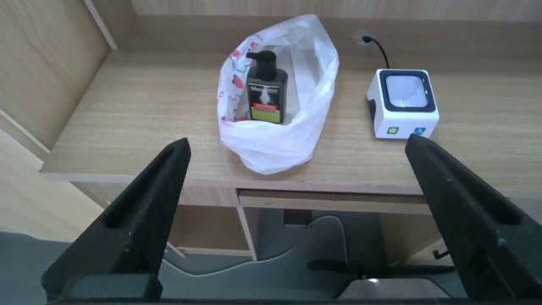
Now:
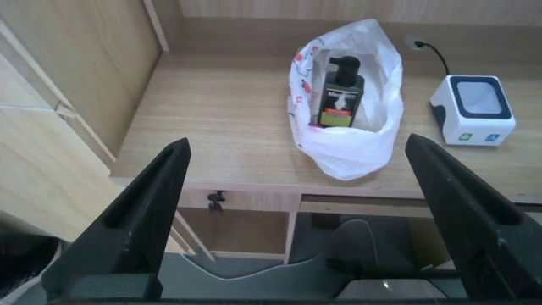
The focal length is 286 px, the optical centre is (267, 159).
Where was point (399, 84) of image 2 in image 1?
[333, 78]
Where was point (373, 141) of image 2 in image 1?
[287, 135]
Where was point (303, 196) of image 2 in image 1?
[238, 190]
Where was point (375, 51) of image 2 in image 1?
[313, 46]
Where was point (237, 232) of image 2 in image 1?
[205, 229]
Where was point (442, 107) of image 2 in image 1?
[374, 101]
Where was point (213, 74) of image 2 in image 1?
[157, 72]
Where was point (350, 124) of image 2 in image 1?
[278, 119]
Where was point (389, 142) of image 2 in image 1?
[306, 136]
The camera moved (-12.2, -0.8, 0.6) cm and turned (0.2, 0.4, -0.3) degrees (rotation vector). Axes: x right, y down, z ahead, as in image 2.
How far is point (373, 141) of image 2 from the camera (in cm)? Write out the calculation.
In image 1: (287, 135)
Lens distortion: small
Without the rotation = (287, 135) rotated by (-0.2, -0.4, 0.3) degrees = (285, 136)
Parallax in x = 285 - 373 = -88 px
Pixels from centre = 285 - 267 = 18 px
Depth = (focal length · move right - pixels from centre · move ahead) / parallax = (286 · (-12.2) - 18 · 0.6) / (-88) = (-3489.2 - 10.8) / (-88) = -3500 / (-88) = 39.8 cm
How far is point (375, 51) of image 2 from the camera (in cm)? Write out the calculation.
In image 1: (313, 46)
Lens distortion: small
Without the rotation = (313, 46) rotated by (-0.2, -0.4, 0.3) degrees = (311, 48)
Parallax in x = 311 - 375 = -64 px
Pixels from centre = 311 - 267 = 44 px
Depth = (focal length · move right - pixels from centre · move ahead) / parallax = (286 · (-12.2) - 44 · 0.6) / (-64) = (-3489.2 - 26.4) / (-64) = -3515.6 / (-64) = 54.9 cm
